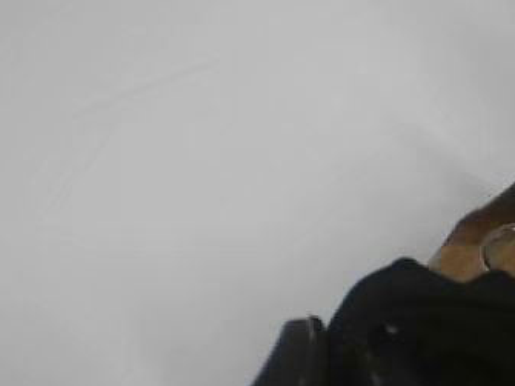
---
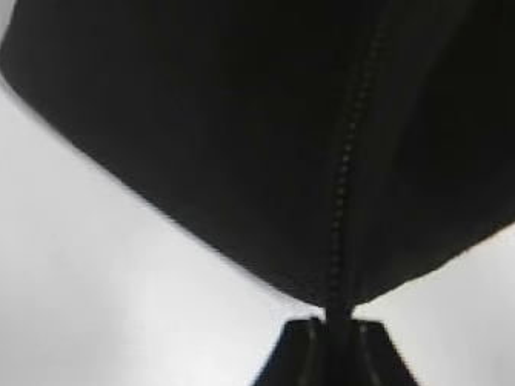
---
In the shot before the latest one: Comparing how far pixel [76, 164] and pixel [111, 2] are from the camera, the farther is pixel [111, 2].
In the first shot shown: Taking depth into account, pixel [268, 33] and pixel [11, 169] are 0.18m apart.
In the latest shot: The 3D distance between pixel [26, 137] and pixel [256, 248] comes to 0.09m.
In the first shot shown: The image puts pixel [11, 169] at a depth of 0.43m.
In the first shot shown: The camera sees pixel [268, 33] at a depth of 0.49m.
